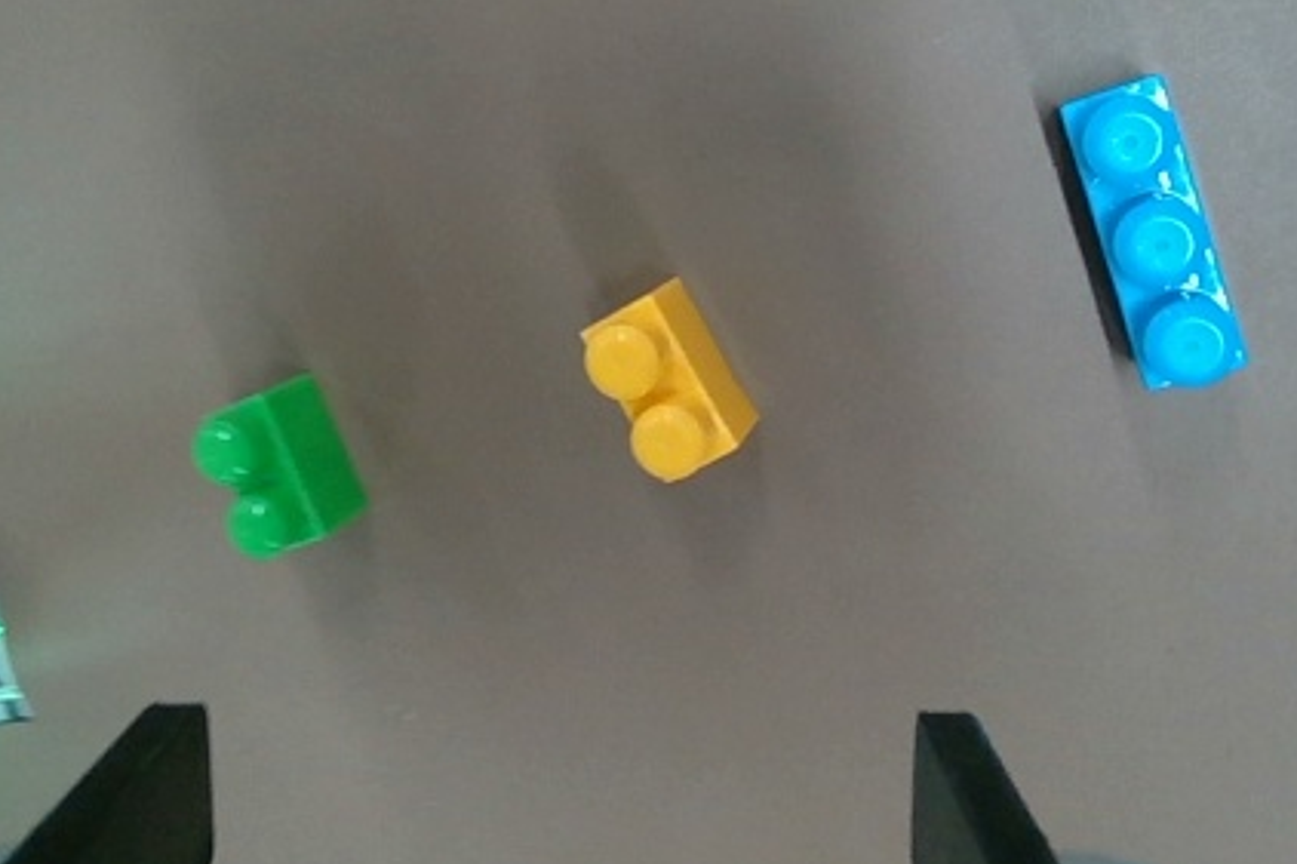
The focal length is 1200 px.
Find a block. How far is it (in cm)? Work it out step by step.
Position in the image: (1129, 146)
Edge pixels: (1111, 90), (1202, 387)
Size in pixels = √((1202 − 1111)² + (387 − 90)²) = 311 px
Actual size ≈ 9.3 cm
Depth = focal length × actual size ÷ size in pixels = 1200 × 9.3 ÷ 311 = 35.9 cm
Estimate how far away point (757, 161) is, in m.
0.433
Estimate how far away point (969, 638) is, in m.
0.443
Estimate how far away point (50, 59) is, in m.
0.512
